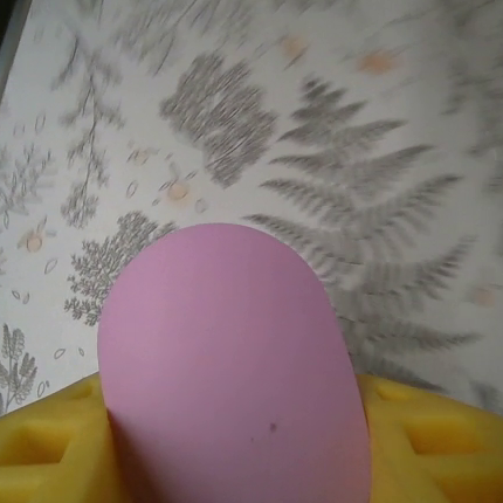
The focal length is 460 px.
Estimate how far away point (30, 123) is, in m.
0.234
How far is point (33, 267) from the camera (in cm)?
21.1
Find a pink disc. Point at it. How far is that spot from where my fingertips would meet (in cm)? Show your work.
Where the fingertips would meet: at (241, 398), depth ≈ 9.3 cm
Pink disc: at (234, 402), depth ≈ 7.0 cm
Forward = object depth − fingertip depth = 7.0 − 9.3 = -2.3 cm
Right of the fingertips ≈ -0.1 cm
Down from the fingertips ≈ -0.8 cm
Total distance = √(forward² + right² + down²) = √((-2.3)² + (-0.1)² + (-0.8)²) = 2.4 cm
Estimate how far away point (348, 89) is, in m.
0.231
